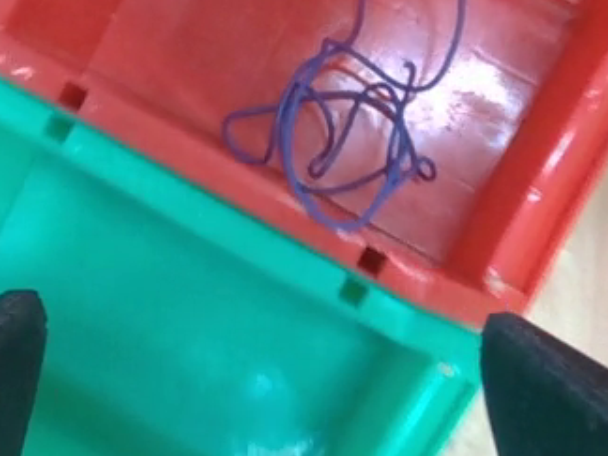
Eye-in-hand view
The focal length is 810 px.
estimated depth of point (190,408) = 29.4 centimeters
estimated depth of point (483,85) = 28.3 centimeters
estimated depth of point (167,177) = 21.0 centimeters
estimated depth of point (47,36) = 23.8 centimeters
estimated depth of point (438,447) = 25.5 centimeters
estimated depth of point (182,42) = 28.1 centimeters
